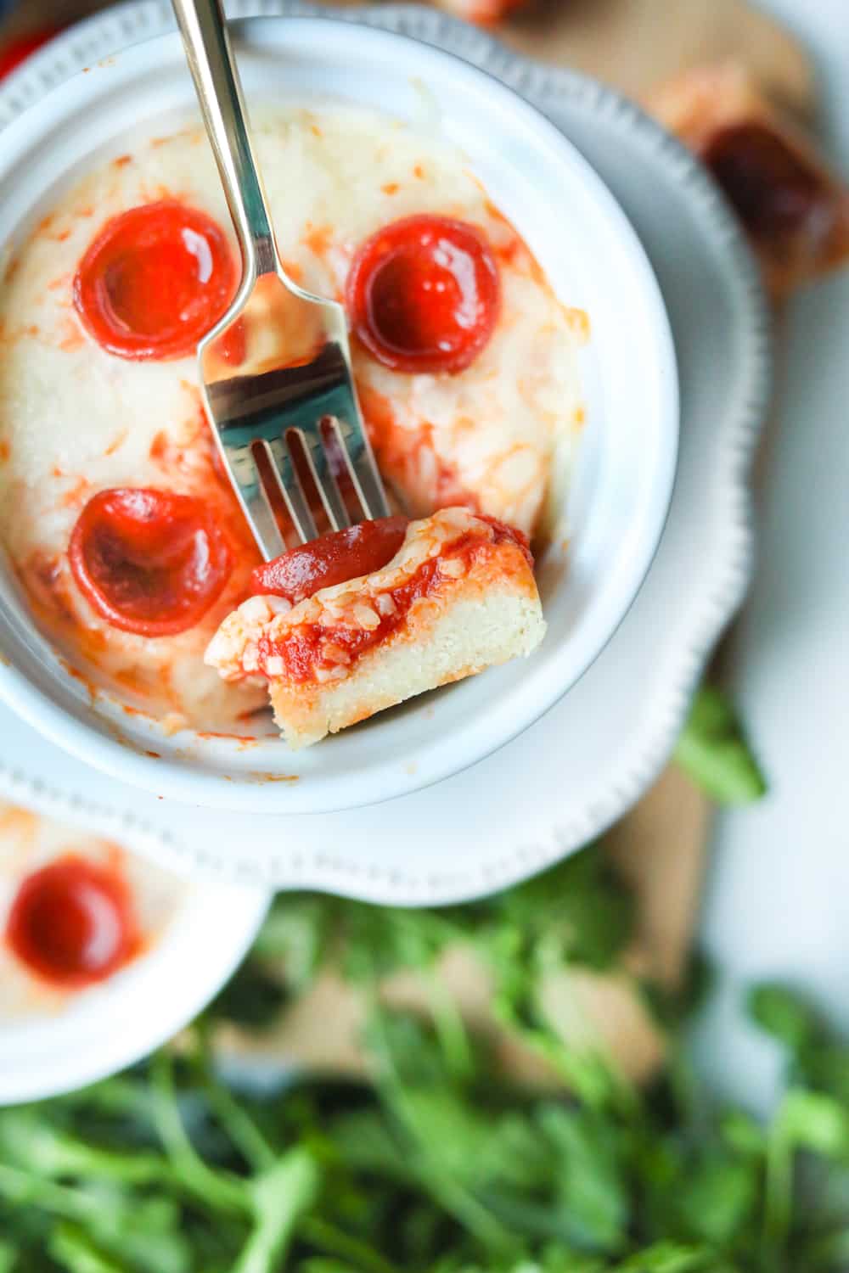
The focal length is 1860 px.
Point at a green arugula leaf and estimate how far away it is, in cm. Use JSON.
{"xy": [718, 751], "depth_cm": 34.1}
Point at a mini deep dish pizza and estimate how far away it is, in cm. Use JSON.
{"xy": [387, 625], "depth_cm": 26.8}
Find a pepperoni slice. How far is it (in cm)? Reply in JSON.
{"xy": [155, 282], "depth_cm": 28.4}
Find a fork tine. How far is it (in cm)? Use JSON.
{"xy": [255, 501], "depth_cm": 28.6}
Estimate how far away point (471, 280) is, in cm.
28.5
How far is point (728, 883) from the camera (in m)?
0.399
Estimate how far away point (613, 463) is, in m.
0.284
